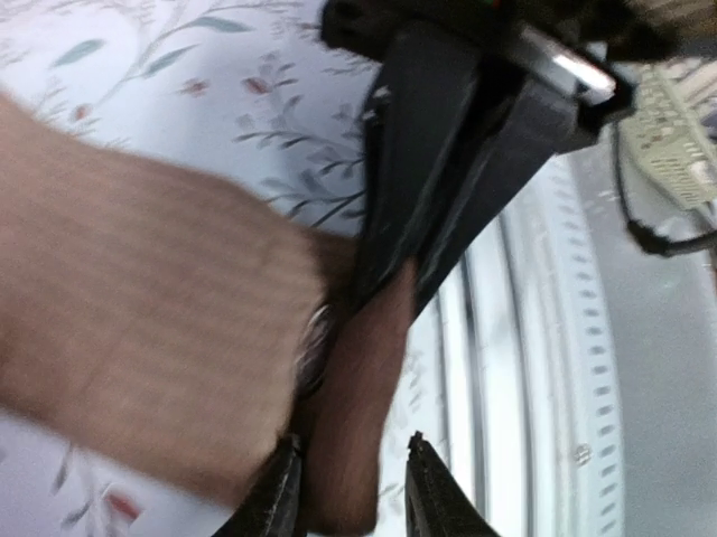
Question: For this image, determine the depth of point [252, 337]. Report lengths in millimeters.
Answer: 101

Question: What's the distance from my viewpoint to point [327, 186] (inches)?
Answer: 5.5

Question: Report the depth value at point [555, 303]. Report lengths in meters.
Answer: 0.173

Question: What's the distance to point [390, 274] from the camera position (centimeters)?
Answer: 10.1

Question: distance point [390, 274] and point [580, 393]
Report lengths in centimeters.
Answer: 13.2

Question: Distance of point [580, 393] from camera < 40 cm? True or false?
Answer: true

